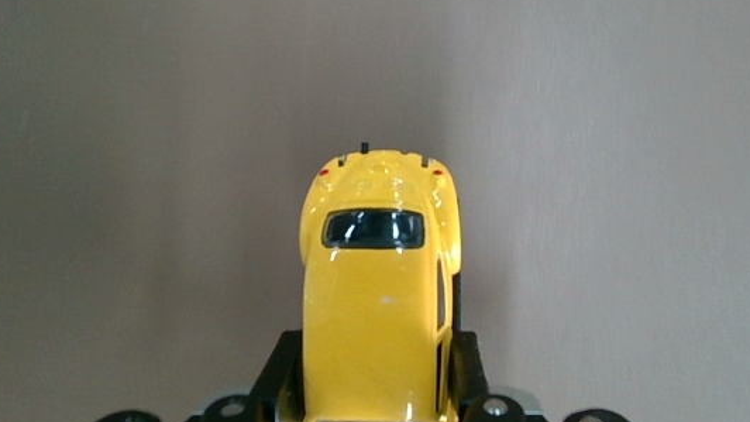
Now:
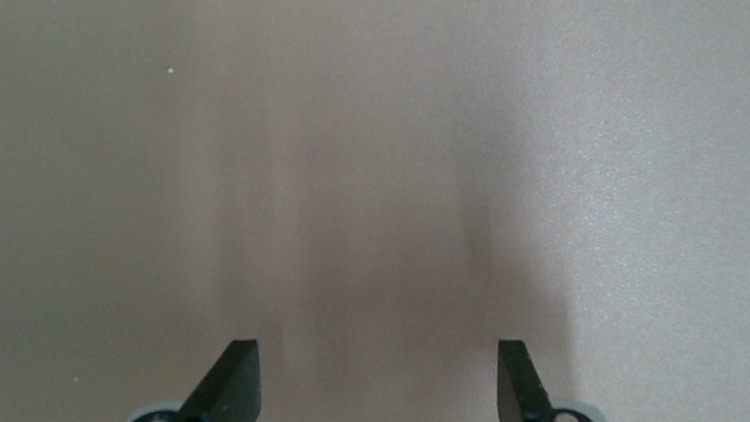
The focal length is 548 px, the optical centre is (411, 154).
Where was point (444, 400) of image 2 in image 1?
[508, 62]
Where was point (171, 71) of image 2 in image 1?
out of view
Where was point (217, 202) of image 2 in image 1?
out of view
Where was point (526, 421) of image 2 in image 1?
on the gripper
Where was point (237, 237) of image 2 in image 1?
out of view
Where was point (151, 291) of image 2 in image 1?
out of view
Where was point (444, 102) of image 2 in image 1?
out of view
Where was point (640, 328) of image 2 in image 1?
[692, 10]
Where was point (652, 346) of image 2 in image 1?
[699, 27]
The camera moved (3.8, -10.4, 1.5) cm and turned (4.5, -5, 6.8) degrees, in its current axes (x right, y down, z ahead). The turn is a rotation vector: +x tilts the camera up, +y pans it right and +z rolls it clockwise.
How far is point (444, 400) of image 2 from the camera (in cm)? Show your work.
Same point in image 1: (508, 62)
Lens distortion: small
Corrected for the turn = (508, 62) rotated by (-4.5, 5, -6.8) degrees = (548, 91)
Parallax in y = 91 - 400 = -309 px
Pixels from centre = 91 - 154 = -63 px
Depth = (focal length * move down - pixels from centre * move ahead) / parallax = (548 * (-10.4) - (-63) * 1.5) / (-309) = (-5699.2 - (-94.5)) / (-309) = -5604.7 / (-309) = 18.1 cm
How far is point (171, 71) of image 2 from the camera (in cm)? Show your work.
Same point in image 1: out of view, so can't triangulate
Estimated depth: about 20.1 cm
